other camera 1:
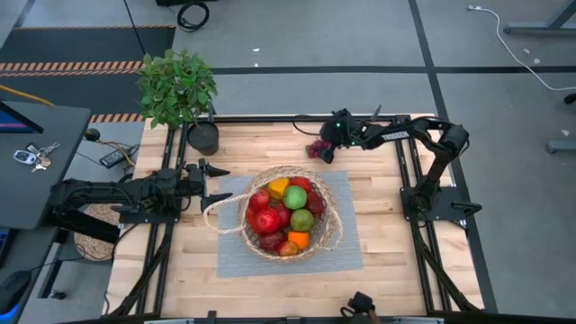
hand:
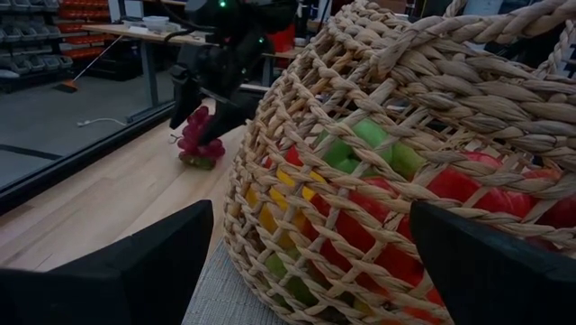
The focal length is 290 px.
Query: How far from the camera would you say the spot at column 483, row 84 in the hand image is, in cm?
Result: It's 12.1 cm away.
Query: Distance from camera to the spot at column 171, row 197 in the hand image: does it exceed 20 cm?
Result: Yes.
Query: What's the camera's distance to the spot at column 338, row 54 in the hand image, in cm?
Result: 16.9 cm or so.
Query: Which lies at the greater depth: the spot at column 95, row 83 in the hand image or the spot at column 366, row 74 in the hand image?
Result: The spot at column 95, row 83 in the hand image, by depth.
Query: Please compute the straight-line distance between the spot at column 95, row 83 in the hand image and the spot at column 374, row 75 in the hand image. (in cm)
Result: ~433.3 cm
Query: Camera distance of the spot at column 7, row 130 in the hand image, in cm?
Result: It's roughly 229.0 cm from the lens.
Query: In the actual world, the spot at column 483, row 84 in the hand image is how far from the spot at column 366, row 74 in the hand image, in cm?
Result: Straight line: 5.0 cm.
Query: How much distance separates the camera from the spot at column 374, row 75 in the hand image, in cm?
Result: 14.2 cm or so.
